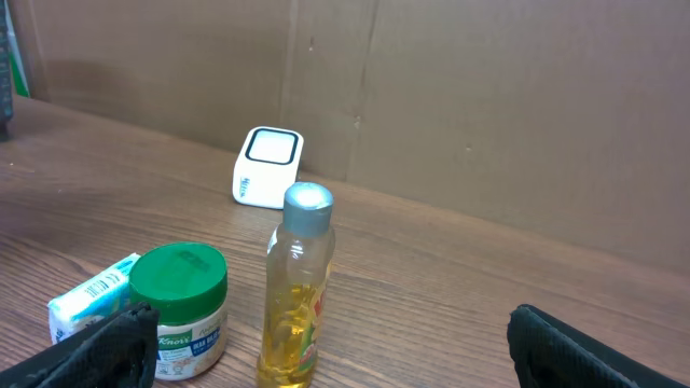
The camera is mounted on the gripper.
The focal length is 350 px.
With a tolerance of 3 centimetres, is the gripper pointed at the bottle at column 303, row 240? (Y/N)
N
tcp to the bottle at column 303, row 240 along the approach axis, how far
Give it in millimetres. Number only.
113
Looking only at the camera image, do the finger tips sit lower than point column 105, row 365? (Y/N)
N
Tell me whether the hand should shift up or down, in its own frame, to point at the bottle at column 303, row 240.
down
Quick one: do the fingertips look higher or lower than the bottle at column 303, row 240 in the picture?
lower
